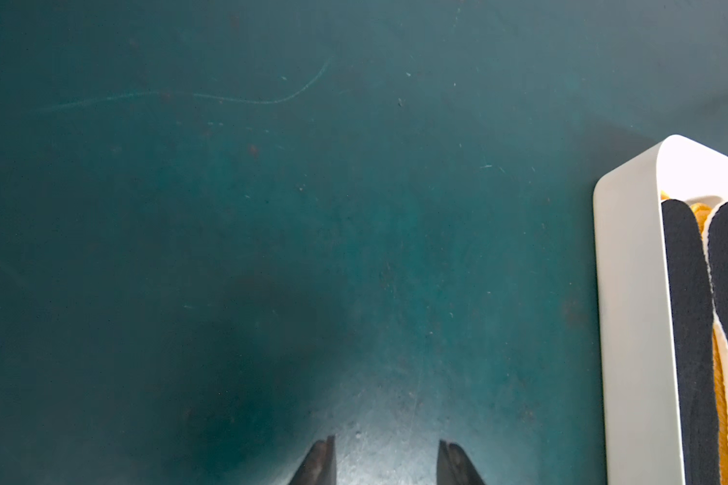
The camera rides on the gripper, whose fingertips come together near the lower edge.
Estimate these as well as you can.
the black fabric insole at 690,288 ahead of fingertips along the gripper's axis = 108 mm
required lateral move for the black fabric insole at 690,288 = right
